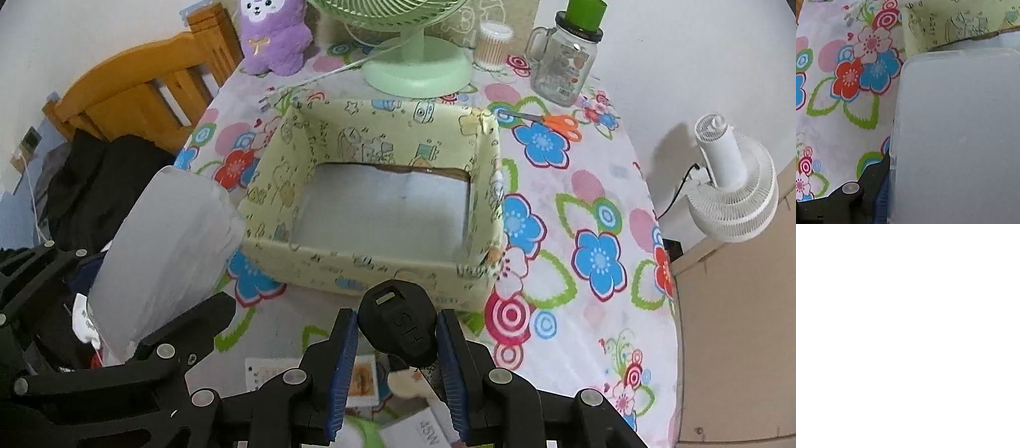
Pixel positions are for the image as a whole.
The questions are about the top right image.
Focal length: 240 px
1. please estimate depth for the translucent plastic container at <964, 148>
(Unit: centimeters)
8.6 cm
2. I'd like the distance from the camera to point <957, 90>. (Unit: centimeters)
9.5 cm
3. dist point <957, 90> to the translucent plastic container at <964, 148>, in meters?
0.024 m
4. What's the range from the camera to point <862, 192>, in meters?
0.085 m
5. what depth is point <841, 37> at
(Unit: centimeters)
39.5 cm
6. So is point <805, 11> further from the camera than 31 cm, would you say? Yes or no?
yes
